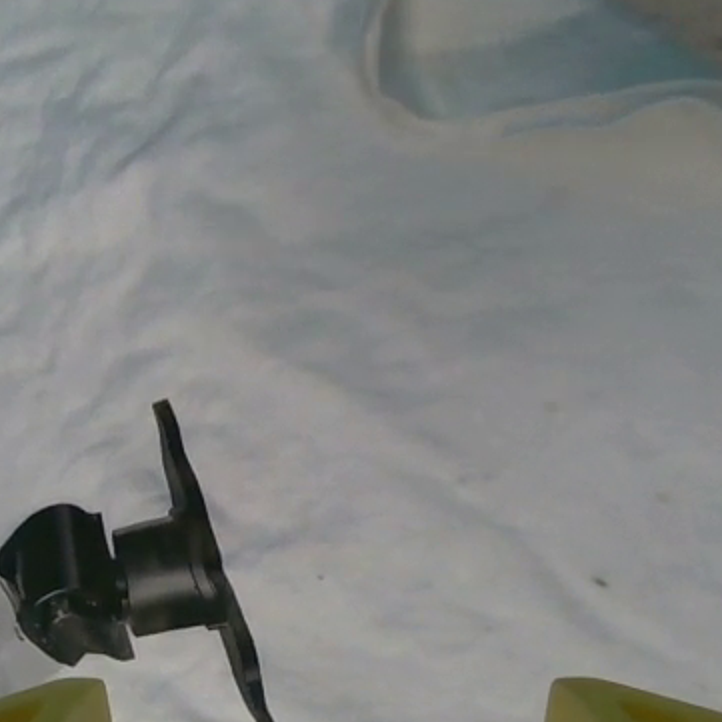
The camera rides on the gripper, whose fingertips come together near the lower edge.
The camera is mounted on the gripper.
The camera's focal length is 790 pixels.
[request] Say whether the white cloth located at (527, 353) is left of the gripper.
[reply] Nope.
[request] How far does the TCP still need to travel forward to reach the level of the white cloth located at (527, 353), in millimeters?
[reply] About 138 millimeters.
